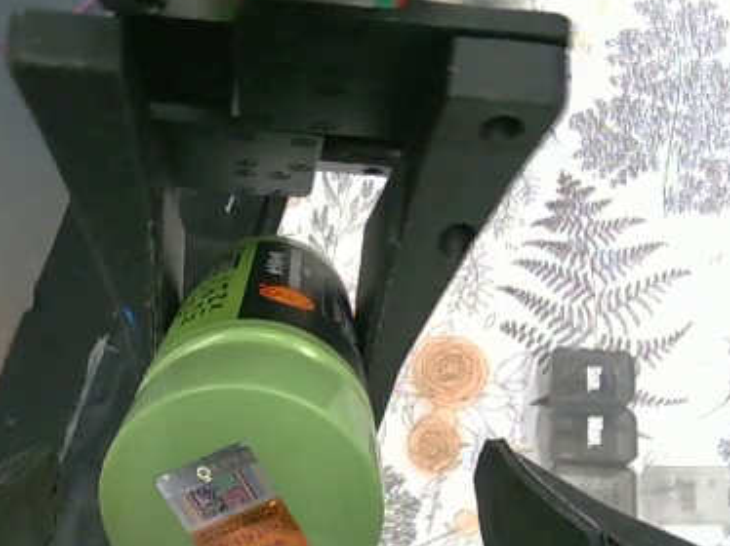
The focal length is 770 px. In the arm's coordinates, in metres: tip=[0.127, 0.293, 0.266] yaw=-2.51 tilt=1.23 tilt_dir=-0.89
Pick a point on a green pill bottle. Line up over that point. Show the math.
Green pill bottle: pixel (243, 486)
Where the gripper would land: (268, 465)
Error right in the image ≈ -0.002 m
Error up in the image ≈ -0.007 m
Image right, in the arm's axes = (cos(yaw), sin(yaw)) = (cos(-2.51), sin(-2.51)) = (-0.807, -0.590)
Image up, in the arm's axes = (-sin(yaw), cos(yaw)) = (0.590, -0.807)
Move = error right × image right + error up × image up = -0.002 × (-0.807, -0.590) + (-0.007) × (0.590, -0.807) = (-0.003, 0.007) m
New position = tip + move = (0.127, 0.293) + (-0.003, 0.007) = (0.124, 0.300) m
Distance to move = √((-0.003)² + 0.007²) = 0.008 m
Lined up already (within 0.02 m)? 0.008 < 0.02, so yes
